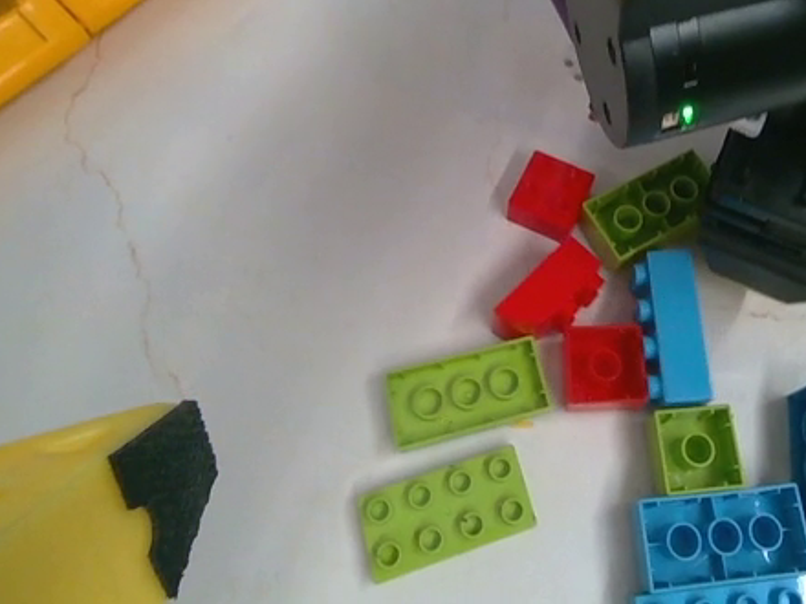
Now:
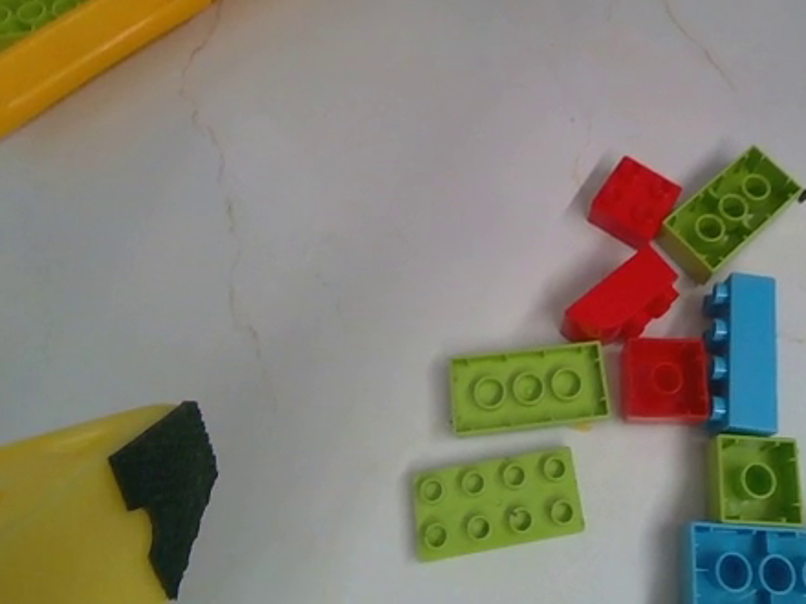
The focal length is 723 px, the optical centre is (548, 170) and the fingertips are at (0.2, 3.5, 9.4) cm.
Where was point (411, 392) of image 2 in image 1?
[349, 412]
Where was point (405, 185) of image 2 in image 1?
[317, 205]
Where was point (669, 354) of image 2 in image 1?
[606, 341]
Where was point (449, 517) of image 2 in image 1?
[399, 533]
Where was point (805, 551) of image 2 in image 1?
[749, 510]
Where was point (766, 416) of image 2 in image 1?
[699, 386]
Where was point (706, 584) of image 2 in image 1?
[659, 558]
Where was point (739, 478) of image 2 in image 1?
[679, 450]
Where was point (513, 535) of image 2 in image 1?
[466, 541]
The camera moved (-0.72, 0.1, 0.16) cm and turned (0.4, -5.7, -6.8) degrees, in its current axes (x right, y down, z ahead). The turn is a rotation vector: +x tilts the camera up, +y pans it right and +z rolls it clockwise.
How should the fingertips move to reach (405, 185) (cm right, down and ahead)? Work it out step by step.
In image 1: (317, 205)
Lens distortion: small, but the parallax is too slight for a reliable depth
Estimated depth ≈ 34.9 cm
Right of the camera = (x − centre x) × depth / focal length = (405 − 548) × 34.9 / 723 = -6.9 cm
Down from the camera = (y − centre y) × depth / focal length = (185 − 170) × 34.9 / 723 = 0.7 cm
From the fingertips = (right, down, depth) − fingertips = (-6.9, 0.7, 34.9) − (0.2, 3.5, 9.4) = (-7.1, -2.8, 25.5) cm
Between the fingers? no
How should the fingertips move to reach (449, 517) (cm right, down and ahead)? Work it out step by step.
In image 1: (399, 533)
Lens distortion: small
With the camera's turn undone = (399, 533) rotated by (-0.4, 5.7, 6.8) degrees = (431, 517)
Disparity in x = 431 − 449 = -18 px
Pixels from centre = 431 − 548 = -117 px
Depth = (focal length × move right − pixels from centre × move ahead) / disparity = (723 × (-0.72) − (-117) × 0.16) / (-18) = (-520.56 − (-18.72)) / (-18) = -501.84 / (-18) = 27.9 cm
Right of the camera = (x − centre x) × depth / focal length = (449 − 548) × 27.9 / 723 = -3.8 cm
Down from the camera = (y − centre y) × depth / focal length = (517 − 170) × 27.9 / 723 = 13.4 cm
From the fingertips = (right, down, depth) − fingertips = (-3.8, 13.4, 27.9) − (0.2, 3.5, 9.4) = (-4.0, 9.9, 18.5) cm
Between the fingers? no
